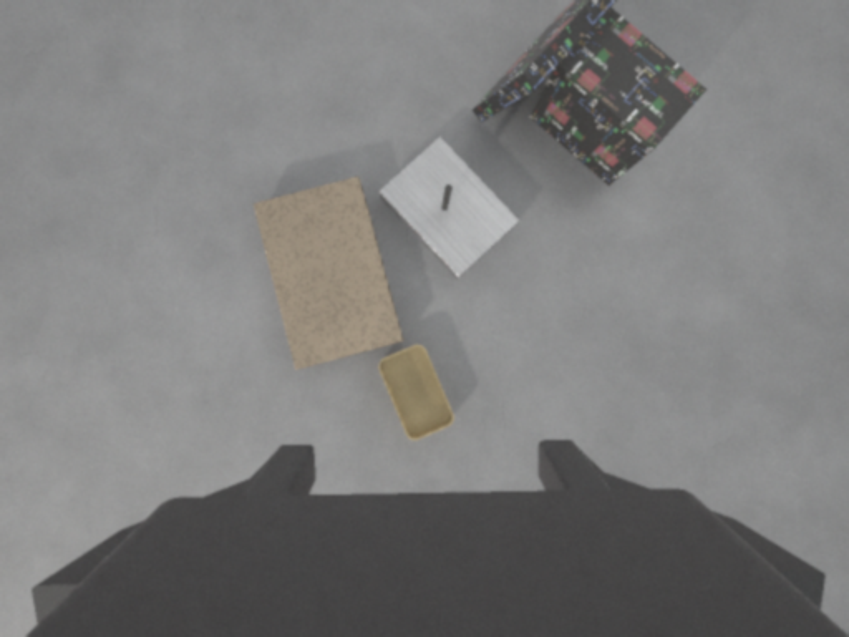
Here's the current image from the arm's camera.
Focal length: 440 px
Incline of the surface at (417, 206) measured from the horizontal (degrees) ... 0
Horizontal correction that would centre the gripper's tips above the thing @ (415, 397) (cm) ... 0.4
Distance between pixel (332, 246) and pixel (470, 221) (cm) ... 10.9
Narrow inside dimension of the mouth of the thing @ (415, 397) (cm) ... 3.7
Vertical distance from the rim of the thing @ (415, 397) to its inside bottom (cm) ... 1.7
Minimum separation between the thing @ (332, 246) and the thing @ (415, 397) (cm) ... 0.7
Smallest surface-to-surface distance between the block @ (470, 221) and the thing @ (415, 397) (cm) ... 6.1
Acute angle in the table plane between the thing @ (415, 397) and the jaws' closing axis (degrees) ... 68
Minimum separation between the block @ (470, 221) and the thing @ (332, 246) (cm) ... 1.2
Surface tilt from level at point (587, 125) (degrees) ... 90
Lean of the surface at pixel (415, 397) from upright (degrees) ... 90
